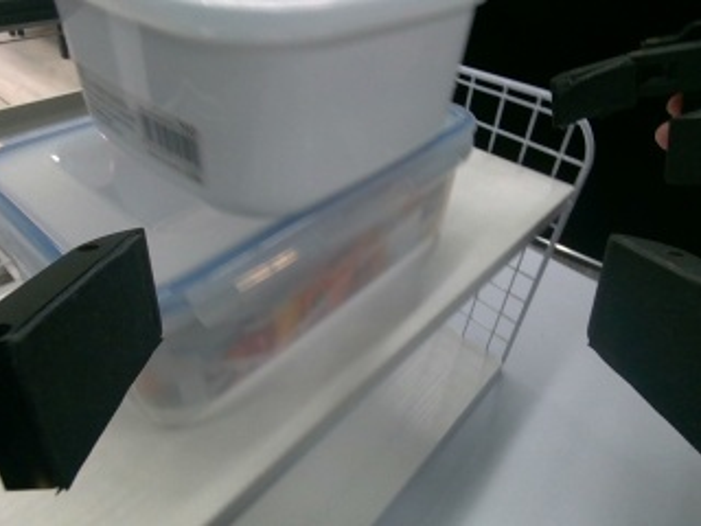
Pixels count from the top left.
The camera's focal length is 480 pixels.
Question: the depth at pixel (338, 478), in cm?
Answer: That's 34.8 centimetres.

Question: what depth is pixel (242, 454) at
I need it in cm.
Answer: Approximately 16.3 centimetres.

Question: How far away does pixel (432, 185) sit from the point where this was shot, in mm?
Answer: It's roughly 226 millimetres from the lens.

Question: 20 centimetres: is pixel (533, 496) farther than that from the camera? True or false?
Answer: true

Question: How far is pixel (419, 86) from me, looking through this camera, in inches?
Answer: About 7.1 inches.

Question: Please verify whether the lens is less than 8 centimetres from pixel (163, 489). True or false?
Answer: false

